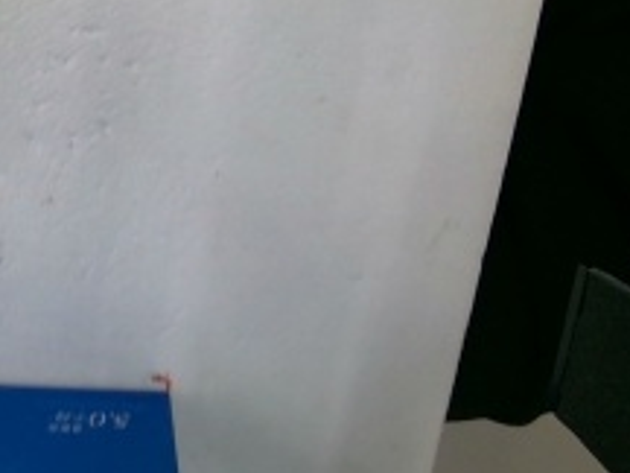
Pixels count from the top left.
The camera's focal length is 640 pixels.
depth difference (the surface at (263, 383) farther than the surface at (205, 24)): 1.8 inches
straight-line distance the surface at (138, 418) to the surface at (182, 325): 1.8 inches
the surface at (336, 217) distance from lens: 11.4 inches
lens-to-surface at (182, 325) distance: 11.1 inches
the surface at (193, 77) distance from lens: 10.1 inches
the surface at (418, 465) depth (from camera): 13.2 inches
the surface at (138, 418) depth (from camera): 10.1 inches
